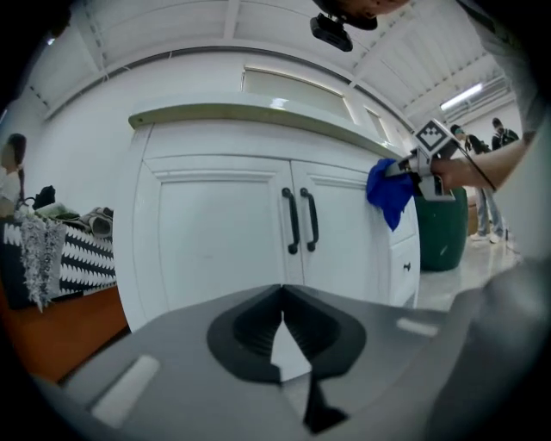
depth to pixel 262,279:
20.5 cm
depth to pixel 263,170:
23.2 cm
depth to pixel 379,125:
170.8 cm
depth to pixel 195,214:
18.8 cm
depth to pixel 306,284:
22.5 cm
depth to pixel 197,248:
18.2 cm
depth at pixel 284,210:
23.4 cm
